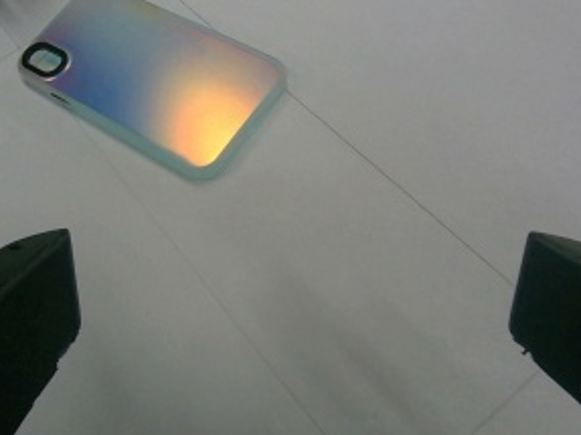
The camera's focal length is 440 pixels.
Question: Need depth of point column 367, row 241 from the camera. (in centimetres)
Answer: 19.1 centimeters

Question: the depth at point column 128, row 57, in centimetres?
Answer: 23.1 centimeters

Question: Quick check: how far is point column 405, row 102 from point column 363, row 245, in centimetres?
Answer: 7.7 centimeters

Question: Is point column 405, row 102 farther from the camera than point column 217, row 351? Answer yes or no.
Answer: yes

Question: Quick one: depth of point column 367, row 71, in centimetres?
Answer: 22.6 centimeters

